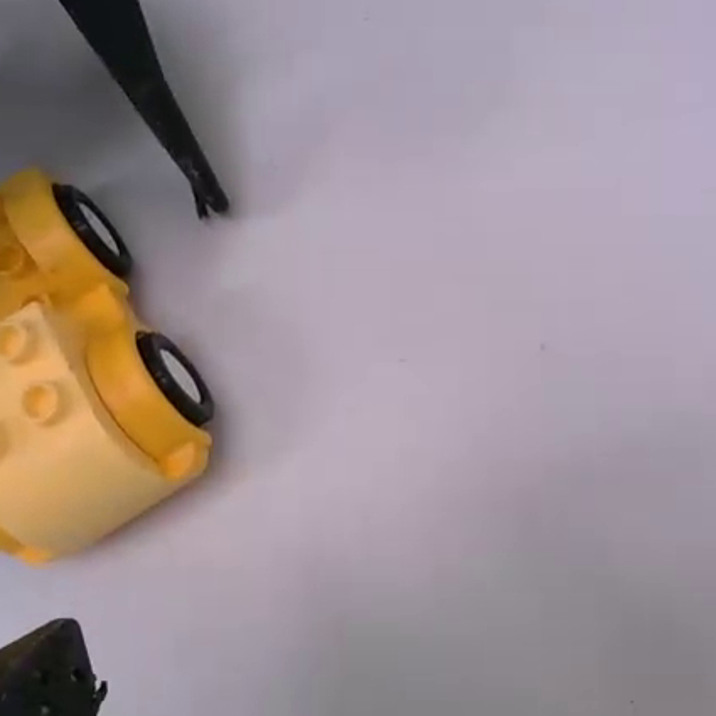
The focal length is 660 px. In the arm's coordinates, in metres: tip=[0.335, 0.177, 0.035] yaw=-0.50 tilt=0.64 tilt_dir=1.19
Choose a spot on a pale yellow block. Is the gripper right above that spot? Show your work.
Pale yellow block: at (56, 472)
Spot straight below the gripper: (439, 604)
Error right in the image ≈ -0.082 m
Error up in the image ≈ 0.031 m
Image right, in the arm's axes = (cos(yaw), sin(yaw)) = (cos(-0.50), sin(-0.50)) = (0.878, -0.479)
Image up, in the arm's axes = (-sin(yaw), cos(yaw)) = (0.479, 0.878)
Move = error right × image right + error up × image up = -0.082 × (0.878, -0.479) + 0.031 × (0.479, 0.878) = (-0.057, 0.066) m
Goal = tip + move = (0.335, 0.177) + (-0.057, 0.066) = (0.278, 0.243) m
Length of the move = √((-0.057)² + 0.066²) = 0.087 m
Lined up (within 0.02 m)? 0.087 ≥ 0.02, so no
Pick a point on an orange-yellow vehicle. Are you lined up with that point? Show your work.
Orange-yellow vehicle: at (71, 416)
Spot straight below the gripper: (439, 604)
Error right in the image ≈ -0.077 m
Error up in the image ≈ 0.042 m
Image right, in the arm's axes = (cos(yaw), sin(yaw)) = (cos(-0.50), sin(-0.50)) = (0.878, -0.479)
Image up, in the arm's axes = (-sin(yaw), cos(yaw)) = (0.479, 0.878)
Move = error right × image right + error up × image up = -0.077 × (0.878, -0.479) + 0.042 × (0.479, 0.878) = (-0.047, 0.074) m
Goal = tip + move = (0.335, 0.177) + (-0.047, 0.074) = (0.288, 0.251) m
Length of the move = √((-0.047)² + 0.074²) = 0.088 m
Lined up (within 0.02 m)? 0.088 ≥ 0.02, so no
